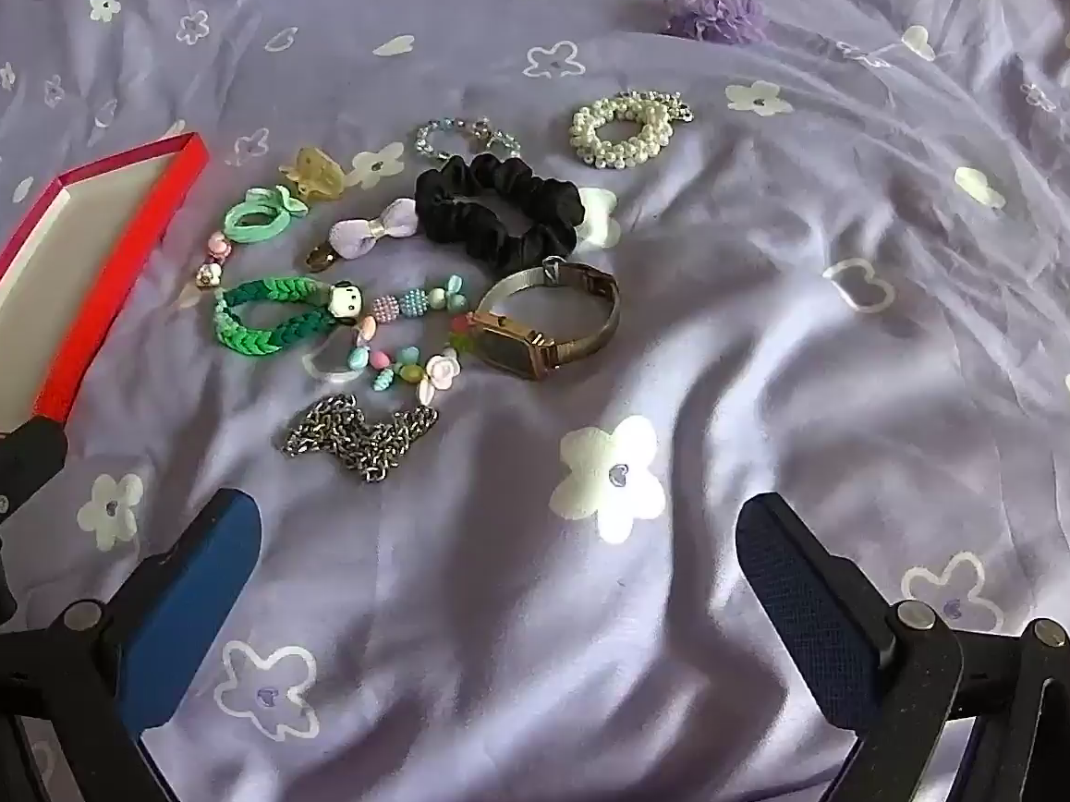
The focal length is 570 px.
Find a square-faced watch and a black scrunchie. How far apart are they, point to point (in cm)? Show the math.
Square-faced watch: at (506, 344), depth ~ 22.1 cm
Black scrunchie: at (449, 211), depth ~ 27.6 cm
Gap across the image ~ 6.9 cm
Depth gap = 27.6 - 22.1 = 5.5 cm
Distance = sqrt(gap across the image**2 + depth gap**2) = sqrt(6.9**2 + 5.5**2) = 8.8 cm
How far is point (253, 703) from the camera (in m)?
0.152
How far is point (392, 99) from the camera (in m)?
0.383
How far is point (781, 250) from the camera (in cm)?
23.5
